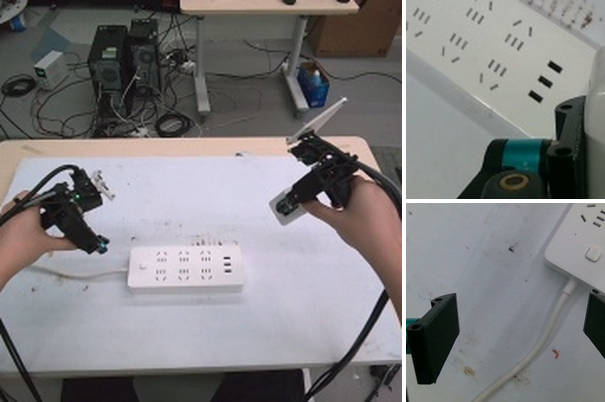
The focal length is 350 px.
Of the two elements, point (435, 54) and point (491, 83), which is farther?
point (435, 54)

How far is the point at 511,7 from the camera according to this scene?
0.294 metres

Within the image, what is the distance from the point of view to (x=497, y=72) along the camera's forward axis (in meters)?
0.293

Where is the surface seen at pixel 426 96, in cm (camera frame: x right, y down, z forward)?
(-7.0, -0.3, 35.1)

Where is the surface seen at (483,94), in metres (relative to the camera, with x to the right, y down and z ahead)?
(-0.016, -0.004, 0.297)

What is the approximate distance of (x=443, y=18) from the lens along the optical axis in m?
0.317

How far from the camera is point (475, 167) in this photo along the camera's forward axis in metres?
0.325

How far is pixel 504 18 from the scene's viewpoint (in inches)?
11.65

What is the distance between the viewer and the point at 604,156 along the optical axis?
8.6 centimetres

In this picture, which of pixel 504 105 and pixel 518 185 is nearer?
pixel 518 185

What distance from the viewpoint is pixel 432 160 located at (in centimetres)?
34.3

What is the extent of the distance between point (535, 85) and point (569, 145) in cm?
20.0

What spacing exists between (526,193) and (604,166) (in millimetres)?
28

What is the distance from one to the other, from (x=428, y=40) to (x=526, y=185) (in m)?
0.266

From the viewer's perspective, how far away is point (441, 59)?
31.4cm

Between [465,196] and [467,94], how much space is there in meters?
0.258

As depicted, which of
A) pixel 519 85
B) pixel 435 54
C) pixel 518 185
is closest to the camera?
pixel 518 185

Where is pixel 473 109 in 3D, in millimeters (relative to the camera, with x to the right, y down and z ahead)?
(-26, 9, 331)

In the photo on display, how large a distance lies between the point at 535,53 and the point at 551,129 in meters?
0.063

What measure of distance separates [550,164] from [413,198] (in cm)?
29.3

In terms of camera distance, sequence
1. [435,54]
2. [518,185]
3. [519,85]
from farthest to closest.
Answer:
[435,54] > [519,85] > [518,185]

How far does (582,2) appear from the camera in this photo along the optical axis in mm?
300

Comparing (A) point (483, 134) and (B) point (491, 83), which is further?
(A) point (483, 134)
